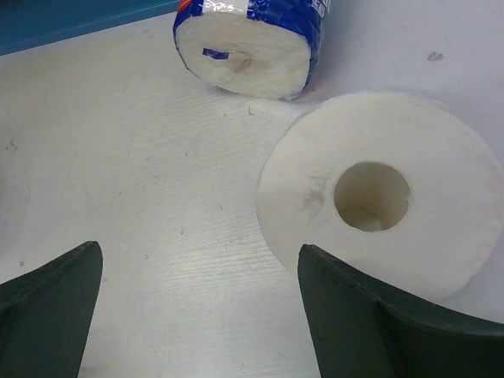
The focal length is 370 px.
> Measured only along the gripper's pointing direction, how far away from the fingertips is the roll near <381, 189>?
The roll near <381, 189> is 5.5 cm ahead.
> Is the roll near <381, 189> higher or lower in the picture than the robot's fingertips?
The roll near <381, 189> is higher in the picture.
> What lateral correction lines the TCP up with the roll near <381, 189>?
Close to 9.9 cm to the right.
